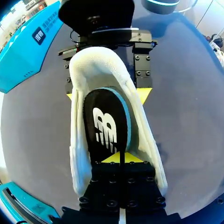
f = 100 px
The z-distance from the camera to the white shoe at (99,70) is 8 cm.
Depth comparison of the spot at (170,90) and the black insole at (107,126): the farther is the spot at (170,90).
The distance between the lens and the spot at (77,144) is 9 cm.
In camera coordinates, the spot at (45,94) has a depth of 20 cm.
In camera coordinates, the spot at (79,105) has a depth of 10 cm.
